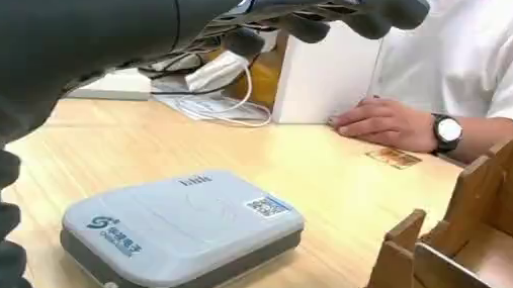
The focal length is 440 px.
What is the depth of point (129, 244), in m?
0.21
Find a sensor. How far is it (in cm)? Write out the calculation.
Location: (178, 234)
Opposite edges: (77, 263), (302, 218)
Apparent size = sqrt((302 - 77)^2 + (263 - 218)^2) = 229 px
True size ≈ 12.6 cm
Depth = focal length * true size / apparent size = 440 * 12.6 / 229 = 24.2 cm
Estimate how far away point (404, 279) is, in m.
0.15
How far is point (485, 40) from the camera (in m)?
0.82
